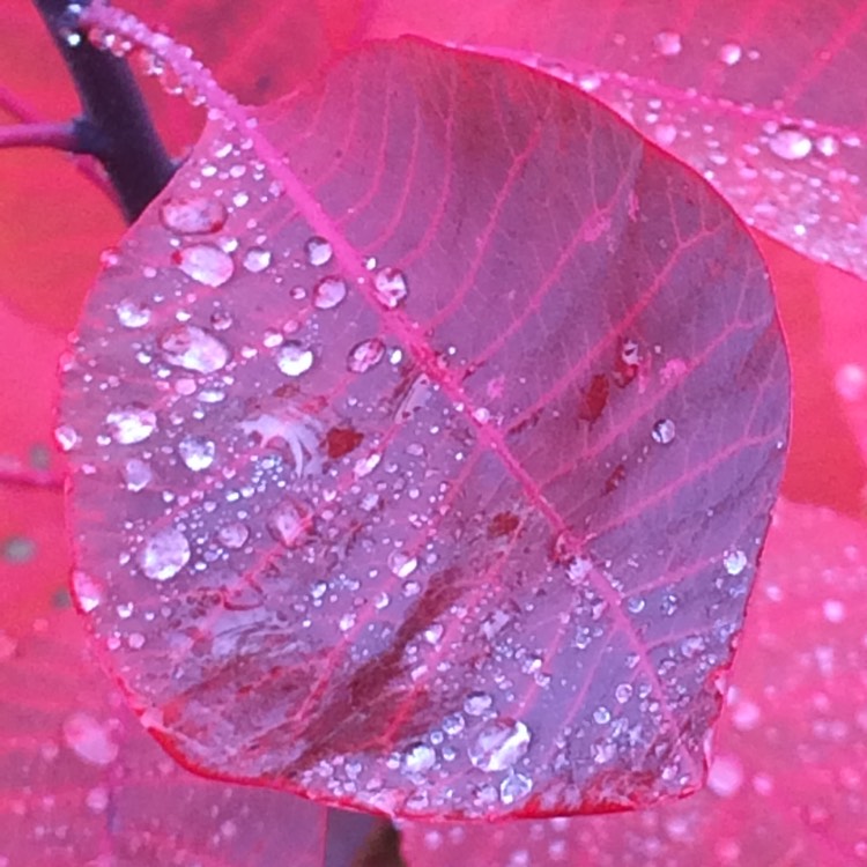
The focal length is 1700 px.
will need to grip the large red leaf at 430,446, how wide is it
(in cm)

4.9

